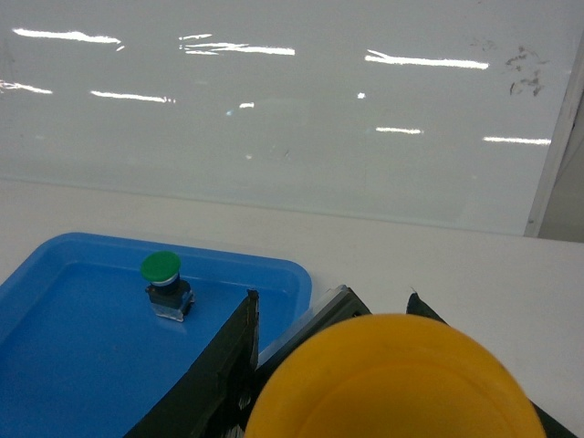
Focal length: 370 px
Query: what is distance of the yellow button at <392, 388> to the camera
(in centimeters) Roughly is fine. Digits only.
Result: 6
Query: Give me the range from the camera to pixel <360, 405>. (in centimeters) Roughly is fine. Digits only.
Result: 6
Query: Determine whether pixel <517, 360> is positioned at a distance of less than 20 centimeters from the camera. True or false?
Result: False.
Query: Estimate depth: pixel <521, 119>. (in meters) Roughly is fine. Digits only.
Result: 0.49
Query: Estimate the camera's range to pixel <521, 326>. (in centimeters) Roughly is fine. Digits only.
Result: 41
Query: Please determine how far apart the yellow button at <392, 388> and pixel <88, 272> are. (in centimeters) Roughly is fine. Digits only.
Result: 47
